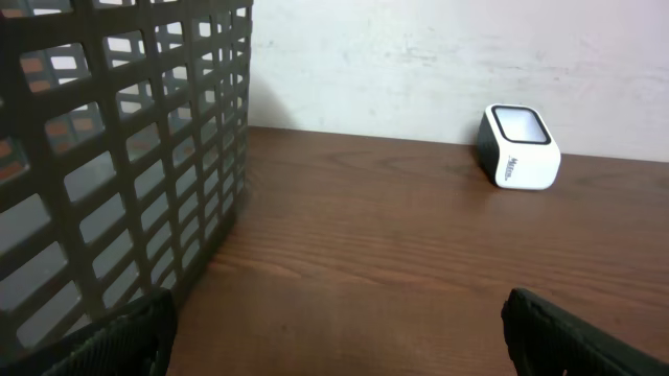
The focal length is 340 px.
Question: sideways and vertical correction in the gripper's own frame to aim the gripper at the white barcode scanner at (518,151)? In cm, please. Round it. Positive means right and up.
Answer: 25, -9

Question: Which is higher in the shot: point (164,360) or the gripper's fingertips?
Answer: the gripper's fingertips

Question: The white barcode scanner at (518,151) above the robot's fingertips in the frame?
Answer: yes

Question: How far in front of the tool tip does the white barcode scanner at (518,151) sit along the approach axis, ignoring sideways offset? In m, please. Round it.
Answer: 0.36

